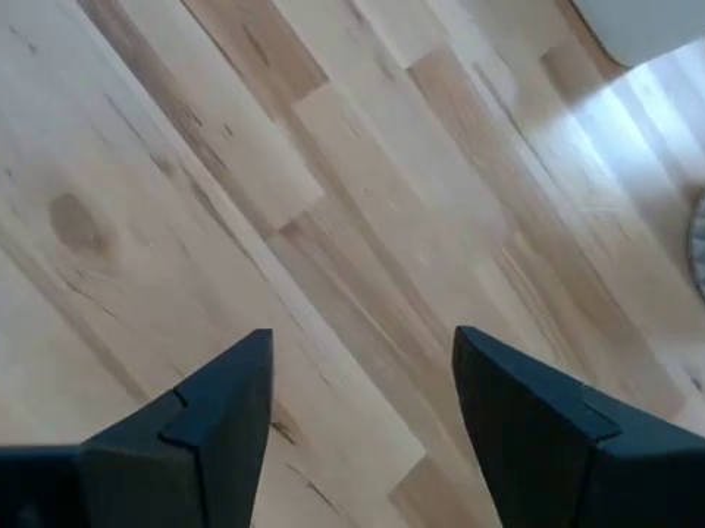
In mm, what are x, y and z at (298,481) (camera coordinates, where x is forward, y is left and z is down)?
(238, 27, 110)

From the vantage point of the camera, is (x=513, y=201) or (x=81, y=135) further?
(x=513, y=201)

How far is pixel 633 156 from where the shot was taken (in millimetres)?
350

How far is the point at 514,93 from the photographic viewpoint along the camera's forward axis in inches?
12.48

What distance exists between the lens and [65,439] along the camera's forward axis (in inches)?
7.97

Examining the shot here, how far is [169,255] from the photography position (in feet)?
0.75

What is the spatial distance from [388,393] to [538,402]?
7.66 inches

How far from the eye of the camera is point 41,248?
20.8cm

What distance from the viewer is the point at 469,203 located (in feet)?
0.97

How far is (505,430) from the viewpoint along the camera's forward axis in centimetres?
8.3

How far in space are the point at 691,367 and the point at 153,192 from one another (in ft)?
1.22

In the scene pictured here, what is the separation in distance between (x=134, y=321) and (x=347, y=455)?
0.417 feet

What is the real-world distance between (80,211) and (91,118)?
4.7 centimetres

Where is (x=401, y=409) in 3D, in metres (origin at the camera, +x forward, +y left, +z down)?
(0.262, -0.026, 0.080)

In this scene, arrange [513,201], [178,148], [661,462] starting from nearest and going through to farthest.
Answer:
[661,462], [178,148], [513,201]

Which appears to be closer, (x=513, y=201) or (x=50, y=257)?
(x=50, y=257)

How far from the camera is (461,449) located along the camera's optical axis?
10.75 inches

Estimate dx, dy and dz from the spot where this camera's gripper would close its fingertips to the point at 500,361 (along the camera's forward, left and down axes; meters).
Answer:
(-0.023, -0.022, -0.001)

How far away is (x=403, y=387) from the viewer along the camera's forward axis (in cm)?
26.4

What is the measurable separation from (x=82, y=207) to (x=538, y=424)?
8.52 inches

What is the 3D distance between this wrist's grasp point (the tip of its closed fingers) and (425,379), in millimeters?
171

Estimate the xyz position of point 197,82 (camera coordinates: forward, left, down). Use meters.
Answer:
(0.242, 0.081, -0.094)

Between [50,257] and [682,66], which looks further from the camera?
[682,66]

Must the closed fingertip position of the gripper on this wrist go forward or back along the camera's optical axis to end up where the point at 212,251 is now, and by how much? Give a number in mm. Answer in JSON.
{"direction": "forward", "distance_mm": 126}

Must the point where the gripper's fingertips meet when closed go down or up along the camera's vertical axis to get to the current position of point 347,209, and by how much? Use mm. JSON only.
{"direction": "up", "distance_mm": 49}

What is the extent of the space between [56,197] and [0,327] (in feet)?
0.21

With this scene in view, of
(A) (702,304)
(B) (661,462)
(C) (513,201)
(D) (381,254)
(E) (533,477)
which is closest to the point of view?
(B) (661,462)
